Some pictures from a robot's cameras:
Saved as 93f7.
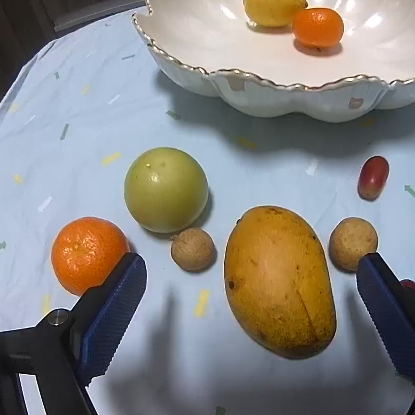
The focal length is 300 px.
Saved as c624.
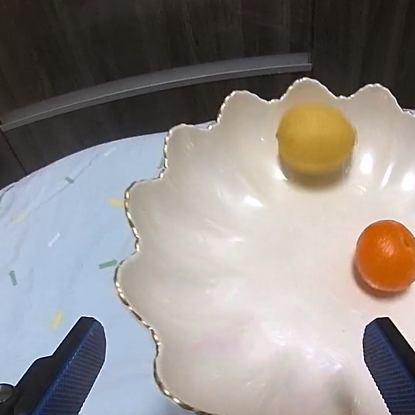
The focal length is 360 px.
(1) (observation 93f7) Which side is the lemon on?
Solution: right
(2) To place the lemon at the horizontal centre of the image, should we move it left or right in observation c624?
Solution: left
